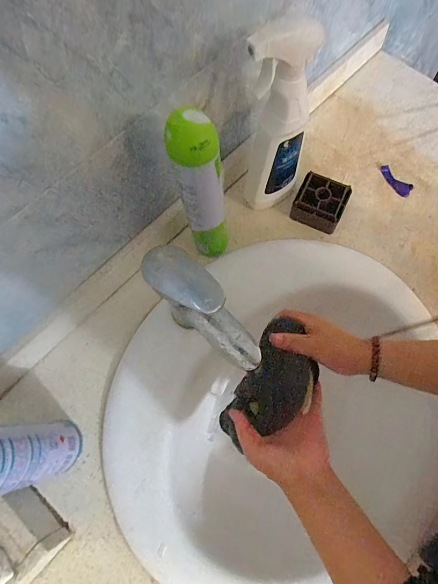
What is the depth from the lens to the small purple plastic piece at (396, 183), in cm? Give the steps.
Edge pixels: (379, 168), (410, 193)
True span across the line of sight ~ 6.9 cm
Apparent span = sqrt((410 - 379)**2 + (193 - 168)**2) = 40 px
Focal length ~ 340 px
Distance = focal length * true span / apparent span = 340 * 6.9 / 40 = 58.6 cm
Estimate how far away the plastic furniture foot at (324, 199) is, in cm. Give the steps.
Edge pixels: (330, 178), (309, 227)
True span across the line of sight ~ 8.5 cm
Apparent span = sqrt((330 - 309)**2 + (227 - 178)**2) = 53 px
Distance = focal length * true span / apparent span = 340 * 8.5 / 53 = 54.5 cm
